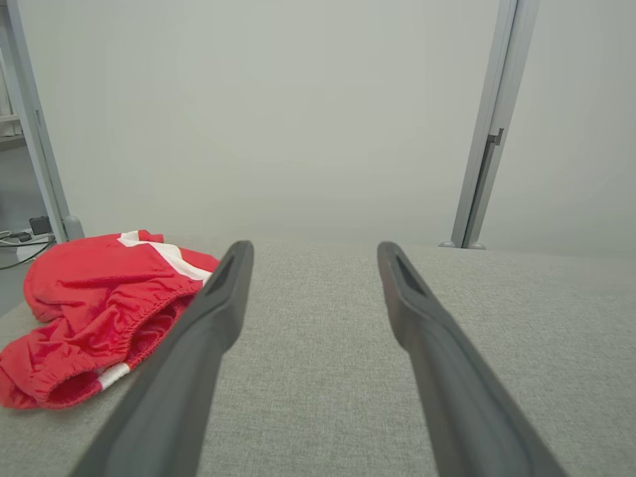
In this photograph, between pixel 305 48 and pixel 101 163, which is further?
pixel 101 163

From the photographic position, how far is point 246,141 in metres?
0.708

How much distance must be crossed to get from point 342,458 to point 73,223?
37.15 inches

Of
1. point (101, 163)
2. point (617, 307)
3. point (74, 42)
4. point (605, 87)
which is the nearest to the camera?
point (617, 307)

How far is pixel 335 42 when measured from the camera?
60.3 cm

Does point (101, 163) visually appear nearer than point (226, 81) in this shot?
No

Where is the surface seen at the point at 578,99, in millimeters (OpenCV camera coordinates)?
(508, -272, 595)

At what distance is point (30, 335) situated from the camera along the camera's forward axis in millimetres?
236

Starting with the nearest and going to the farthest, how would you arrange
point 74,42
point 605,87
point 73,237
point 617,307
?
point 617,307 → point 605,87 → point 74,42 → point 73,237

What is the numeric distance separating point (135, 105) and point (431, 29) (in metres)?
0.630

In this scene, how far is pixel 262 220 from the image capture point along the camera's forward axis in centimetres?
79.0

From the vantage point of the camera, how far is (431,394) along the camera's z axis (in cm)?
6.3

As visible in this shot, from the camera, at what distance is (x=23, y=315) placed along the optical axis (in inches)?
13.15

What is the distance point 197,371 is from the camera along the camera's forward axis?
0.067 meters

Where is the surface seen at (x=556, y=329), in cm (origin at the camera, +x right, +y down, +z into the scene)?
(22.4, 8.6, 29.4)

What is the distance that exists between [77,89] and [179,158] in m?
0.263

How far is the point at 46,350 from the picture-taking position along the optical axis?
0.739 ft

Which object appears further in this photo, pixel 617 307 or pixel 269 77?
pixel 269 77

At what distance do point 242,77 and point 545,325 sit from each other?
2.146ft

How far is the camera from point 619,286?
1.216 feet

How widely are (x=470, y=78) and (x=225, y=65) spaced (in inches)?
19.05

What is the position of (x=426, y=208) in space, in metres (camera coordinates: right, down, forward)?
(0.247, -0.068, 0.728)

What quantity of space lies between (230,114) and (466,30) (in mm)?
490
